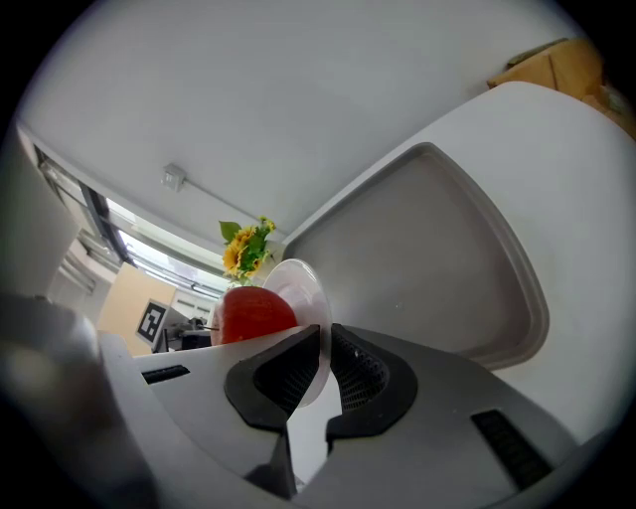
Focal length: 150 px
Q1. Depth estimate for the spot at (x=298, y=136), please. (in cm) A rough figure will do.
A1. I'd say 35cm.

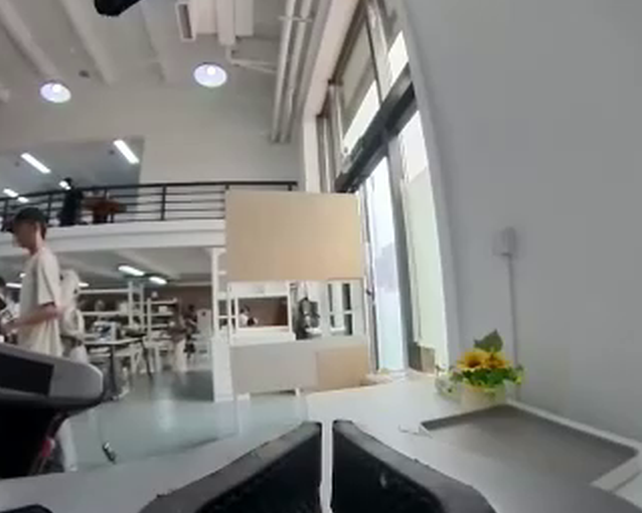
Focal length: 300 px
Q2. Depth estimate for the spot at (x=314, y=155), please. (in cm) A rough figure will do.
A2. I'd say 480cm.

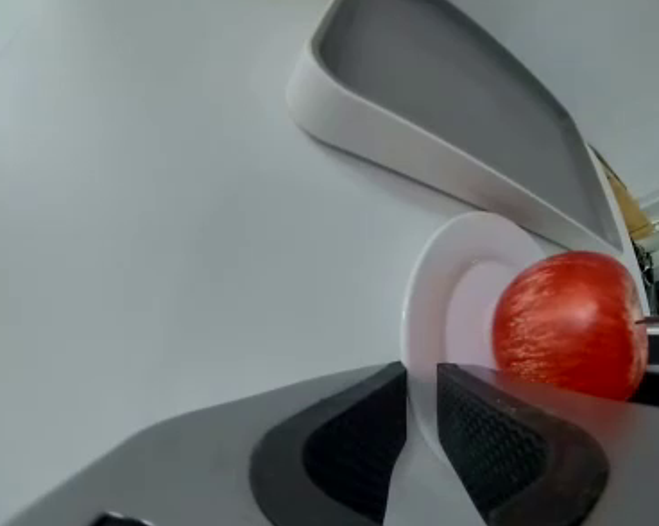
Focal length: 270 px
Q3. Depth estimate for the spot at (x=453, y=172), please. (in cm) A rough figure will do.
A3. I'd say 13cm.

